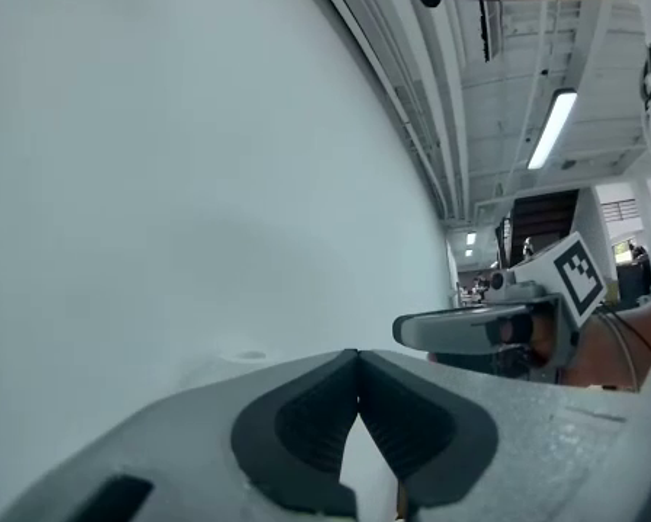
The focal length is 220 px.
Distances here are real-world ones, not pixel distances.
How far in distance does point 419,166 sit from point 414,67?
4.177ft

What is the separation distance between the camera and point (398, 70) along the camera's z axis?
3.384 feet

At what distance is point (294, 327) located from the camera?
0.446 meters

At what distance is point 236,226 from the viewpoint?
0.358m

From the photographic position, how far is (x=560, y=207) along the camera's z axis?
2326 millimetres

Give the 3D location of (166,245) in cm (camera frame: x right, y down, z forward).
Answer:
(-21.0, -1.8, 26.2)

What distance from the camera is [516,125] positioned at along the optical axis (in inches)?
59.76

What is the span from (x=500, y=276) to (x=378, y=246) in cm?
72.1

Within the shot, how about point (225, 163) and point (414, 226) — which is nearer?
point (225, 163)

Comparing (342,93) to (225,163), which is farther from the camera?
(342,93)

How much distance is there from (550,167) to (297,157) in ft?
11.470

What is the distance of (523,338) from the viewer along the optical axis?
13.0 centimetres

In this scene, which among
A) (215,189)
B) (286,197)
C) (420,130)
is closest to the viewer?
(215,189)

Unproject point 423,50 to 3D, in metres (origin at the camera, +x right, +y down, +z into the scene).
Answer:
(0.490, -1.132, 0.799)

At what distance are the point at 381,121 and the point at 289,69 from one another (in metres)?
0.889

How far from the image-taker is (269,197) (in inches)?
16.80

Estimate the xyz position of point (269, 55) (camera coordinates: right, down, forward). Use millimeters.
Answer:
(-161, -515, 426)

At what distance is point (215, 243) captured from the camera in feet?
1.065

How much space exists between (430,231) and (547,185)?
237.9cm

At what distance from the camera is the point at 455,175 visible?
2135 millimetres

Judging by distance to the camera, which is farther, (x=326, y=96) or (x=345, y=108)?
(x=345, y=108)

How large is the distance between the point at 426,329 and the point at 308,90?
71.4 centimetres

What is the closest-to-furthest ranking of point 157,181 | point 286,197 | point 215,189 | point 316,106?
point 157,181, point 215,189, point 286,197, point 316,106
